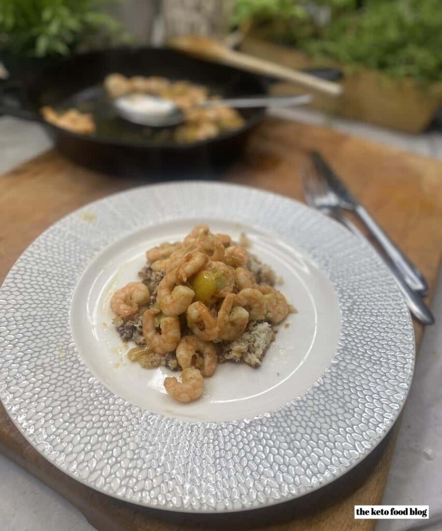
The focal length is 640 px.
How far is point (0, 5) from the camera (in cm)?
67.1
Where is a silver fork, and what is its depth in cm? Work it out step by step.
Position in the image: (334, 211)
Opposite edges: (301, 169), (433, 322)
Apparent size = √((433 - 301)² + (322 - 169)²) = 202 px
Actual size ≈ 18.3 cm
Distance = focal length × actual size / apparent size = 640 × 18.3 / 202 = 58.0 cm
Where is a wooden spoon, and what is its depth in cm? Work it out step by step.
Position in the image: (250, 62)
Opposite edges: (170, 40), (340, 91)
Apparent size = √((340 - 170)² + (91 - 40)²) = 177 px
Actual size ≈ 19.9 cm
Distance = focal length × actual size / apparent size = 640 × 19.9 / 177 = 72.0 cm
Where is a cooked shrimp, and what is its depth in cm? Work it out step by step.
Position in the image: (166, 334)
Opposite edges: (147, 309), (172, 351)
Apparent size = √((172 - 147)² + (351 - 309)²) = 49 px
Actual size ≈ 3.3 cm
Distance = focal length × actual size / apparent size = 640 × 3.3 / 49 = 43.1 cm
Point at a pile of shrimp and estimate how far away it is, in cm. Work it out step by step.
Position in the image: (196, 306)
Opposite edges: (150, 366), (241, 247)
Apparent size = √((241 - 150)² + (366 - 247)²) = 150 px
Actual size ≈ 10.2 cm
Distance = focal length × actual size / apparent size = 640 × 10.2 / 150 = 43.5 cm
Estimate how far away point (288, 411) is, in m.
0.405
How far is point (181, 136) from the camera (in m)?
0.653
